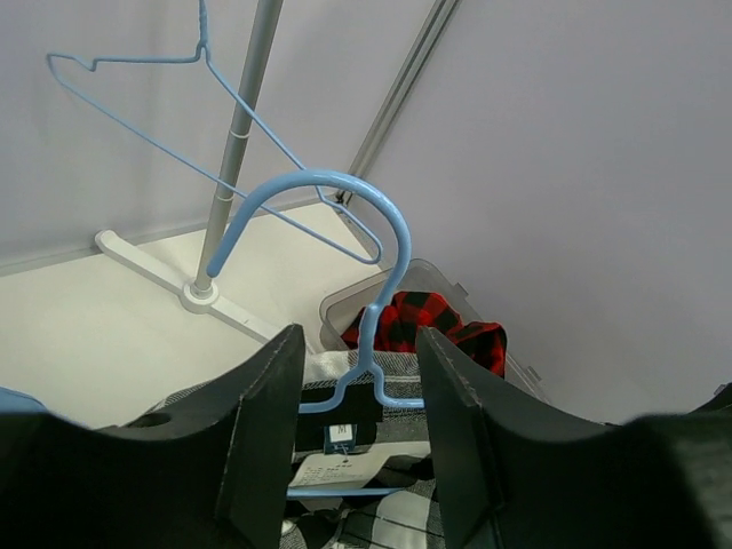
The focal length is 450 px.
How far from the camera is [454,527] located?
93mm

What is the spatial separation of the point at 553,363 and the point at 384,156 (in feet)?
1.83

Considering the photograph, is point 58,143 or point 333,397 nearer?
point 333,397

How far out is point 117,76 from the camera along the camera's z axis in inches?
21.25

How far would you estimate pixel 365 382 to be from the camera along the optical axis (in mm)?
193

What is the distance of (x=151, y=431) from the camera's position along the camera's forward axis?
0.06m

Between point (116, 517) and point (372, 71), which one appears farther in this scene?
point (372, 71)

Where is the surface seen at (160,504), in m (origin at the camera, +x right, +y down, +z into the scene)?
(-0.025, 0.027, 0.053)

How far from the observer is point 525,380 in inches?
33.90

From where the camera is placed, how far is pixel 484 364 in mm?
660

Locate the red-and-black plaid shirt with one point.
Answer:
(426,320)

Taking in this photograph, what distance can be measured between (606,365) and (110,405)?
0.78m

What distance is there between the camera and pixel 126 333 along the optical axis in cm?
66.2

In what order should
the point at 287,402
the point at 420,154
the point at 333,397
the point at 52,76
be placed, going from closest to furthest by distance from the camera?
the point at 287,402
the point at 333,397
the point at 52,76
the point at 420,154

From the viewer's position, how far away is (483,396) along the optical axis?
8.7cm

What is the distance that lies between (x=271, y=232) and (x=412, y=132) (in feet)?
1.17

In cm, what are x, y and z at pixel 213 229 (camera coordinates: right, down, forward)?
(-21.1, -6.8, 60.9)

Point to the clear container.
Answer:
(339, 307)

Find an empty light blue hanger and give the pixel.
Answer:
(172, 69)

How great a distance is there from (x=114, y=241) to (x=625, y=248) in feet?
2.68
